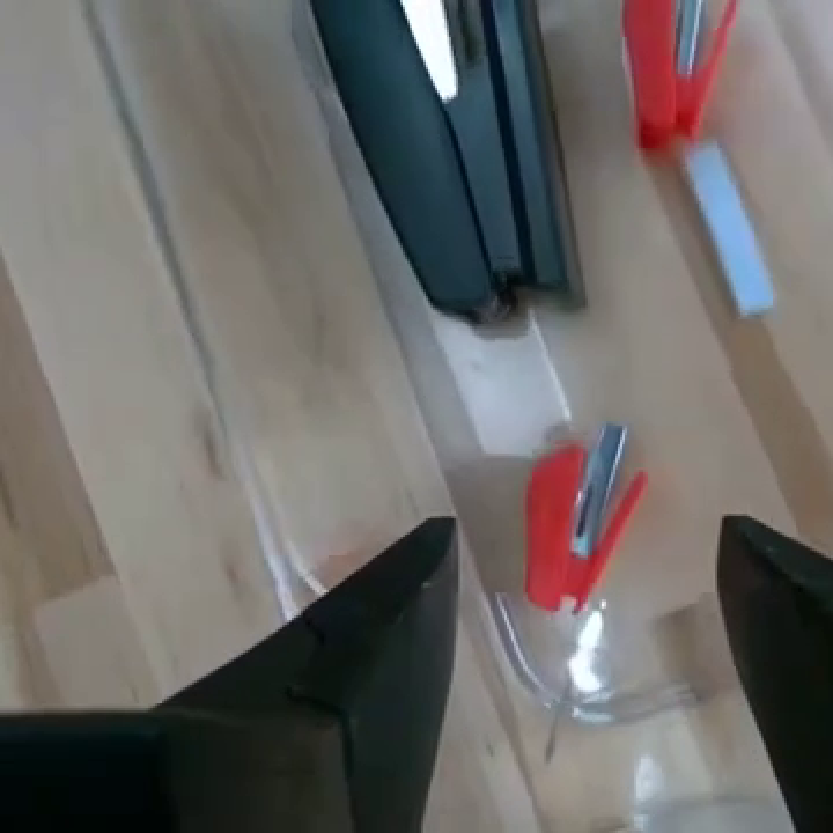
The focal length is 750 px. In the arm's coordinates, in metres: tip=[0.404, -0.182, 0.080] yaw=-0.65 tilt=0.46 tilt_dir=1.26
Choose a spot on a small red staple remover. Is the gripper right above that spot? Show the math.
Small red staple remover: pixel (572, 477)
Spot straight below the gripper: (621, 517)
Error right in the picture ≈ -0.011 m
Error up in the picture ≈ 0.010 m
Picture right, in the arm's axes = (cos(yaw), sin(yaw)) = (cos(-0.65), sin(-0.65)) = (0.796, -0.605)
Picture up, in the arm's axes = (-sin(yaw), cos(yaw)) = (0.605, 0.796)
Move = error right × picture right + error up × picture up = -0.011 × (0.796, -0.605) + 0.010 × (0.605, 0.796) = (-0.003, 0.015) m
New position = tip + move = (0.404, -0.182) + (-0.003, 0.015) = (0.401, -0.167) m
Length of the move = √((-0.003)² + 0.015²) = 0.015 m
Lined up (within 0.02 m)? 0.015 < 0.02, so yes
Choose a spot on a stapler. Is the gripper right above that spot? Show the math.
Stapler: pixel (433, 65)
Spot straight below the gripper: (621, 517)
Error right in the picture ≈ -0.040 m
Error up in the picture ≈ 0.102 m
Picture right, in the arm's axes = (cos(yaw), sin(yaw)) = (cos(-0.65), sin(-0.65)) = (0.796, -0.605)
Picture up, in the arm's axes = (-sin(yaw), cos(yaw)) = (0.605, 0.796)
Move = error right × picture right + error up × picture up = -0.040 × (0.796, -0.605) + 0.102 × (0.605, 0.796) = (0.030, 0.105) m
New position = tip + move = (0.404, -0.182) + (0.030, 0.105) = (0.434, -0.077) m
Length of the move = √(0.030² + 0.105²) = 0.109 m
Lined up (within 0.02 m)? 0.109 ≥ 0.02, so no
